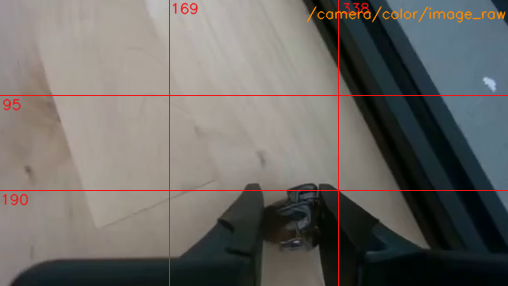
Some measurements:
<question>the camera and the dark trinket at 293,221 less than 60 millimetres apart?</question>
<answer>Nope</answer>
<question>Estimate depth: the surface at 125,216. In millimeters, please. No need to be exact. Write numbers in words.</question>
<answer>One hundred three millimetres</answer>
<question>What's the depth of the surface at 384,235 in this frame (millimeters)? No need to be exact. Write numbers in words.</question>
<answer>Sixty-eight millimetres</answer>
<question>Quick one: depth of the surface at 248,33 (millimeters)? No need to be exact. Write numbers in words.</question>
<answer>One hundred seventeen millimetres</answer>
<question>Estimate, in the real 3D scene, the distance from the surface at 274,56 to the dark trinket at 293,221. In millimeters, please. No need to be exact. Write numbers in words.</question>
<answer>Sixty-two millimetres</answer>
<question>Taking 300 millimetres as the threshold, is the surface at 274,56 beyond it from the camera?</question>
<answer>Nope</answer>
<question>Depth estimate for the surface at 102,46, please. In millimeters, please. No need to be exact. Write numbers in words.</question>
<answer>One hundred thirteen millimetres</answer>
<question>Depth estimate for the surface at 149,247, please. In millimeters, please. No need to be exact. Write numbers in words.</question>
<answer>One hundred two millimetres</answer>
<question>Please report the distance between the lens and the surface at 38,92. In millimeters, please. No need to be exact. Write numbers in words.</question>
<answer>One hundred nine millimetres</answer>
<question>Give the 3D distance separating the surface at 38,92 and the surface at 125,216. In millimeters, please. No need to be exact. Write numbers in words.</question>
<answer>Fifty-six millimetres</answer>
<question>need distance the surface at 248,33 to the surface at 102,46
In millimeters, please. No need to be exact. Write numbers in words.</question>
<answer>Fifty-six millimetres</answer>
